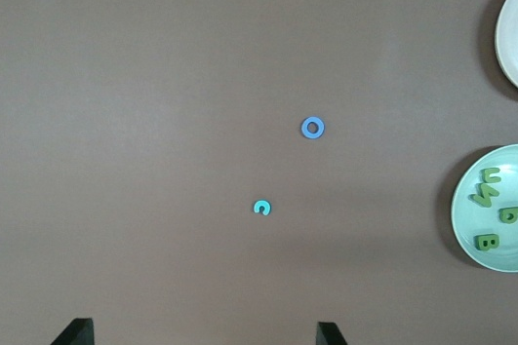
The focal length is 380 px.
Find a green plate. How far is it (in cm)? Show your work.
Location: (496, 195)
Edges: (494, 150), (494, 269)
Size in the image = 269 - 150 = 119 px
Physical size ≈ 18.6 cm
Depth = focal length · physical size / size in the image = 380 · 18.6 / 119 = 59.4 cm
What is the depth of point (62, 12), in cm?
56.5
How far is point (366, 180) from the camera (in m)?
0.592
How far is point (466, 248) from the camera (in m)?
0.581
